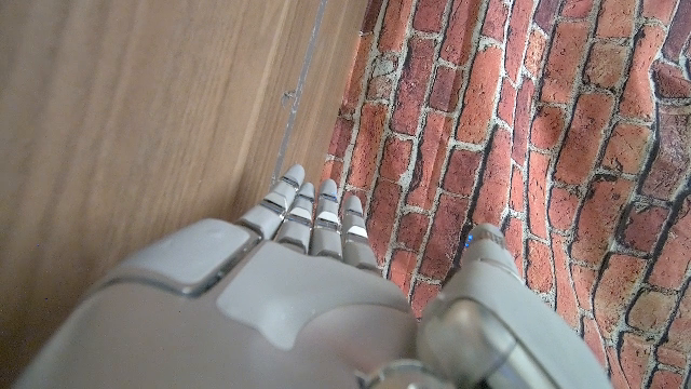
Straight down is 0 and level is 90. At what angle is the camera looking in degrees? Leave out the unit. 86
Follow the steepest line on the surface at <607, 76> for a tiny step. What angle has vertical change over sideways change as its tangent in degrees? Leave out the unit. 64
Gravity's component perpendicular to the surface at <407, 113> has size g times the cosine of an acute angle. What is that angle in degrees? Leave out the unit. 85
